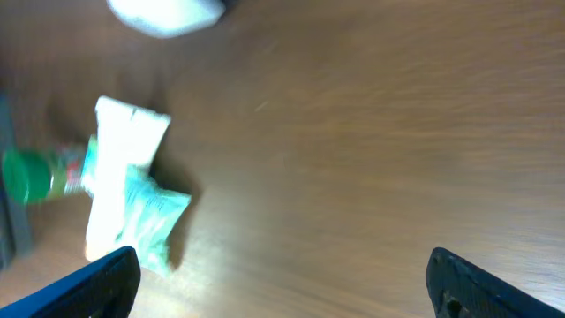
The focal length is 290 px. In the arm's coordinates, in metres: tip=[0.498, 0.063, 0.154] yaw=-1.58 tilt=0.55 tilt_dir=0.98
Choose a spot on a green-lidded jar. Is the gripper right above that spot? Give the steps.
Green-lidded jar: pixel (40, 172)
Spot straight below the gripper: (369, 176)
Gap right in the image ≈ -0.381 m
Gap up in the image ≈ -0.022 m
Image right, in the arm's axes = (cos(yaw), sin(yaw)) = (cos(-1.58), sin(-1.58)) = (-0.009, -1.000)
Image up, in the arm's axes = (-sin(yaw), cos(yaw)) = (1.000, -0.009)
Move = gap right · image right + gap up · image up = -0.381 · (-0.009, -1.000) + (-0.022) · (1.000, -0.009) = (-0.019, 0.381) m
New position = tip + move = (0.498, 0.063) + (-0.019, 0.381) = (0.479, 0.444) m
Length of the move = √((-0.019)² + 0.381²) = 0.381 m
Lined up (within 0.02 m)? 0.381 ≥ 0.02, so no
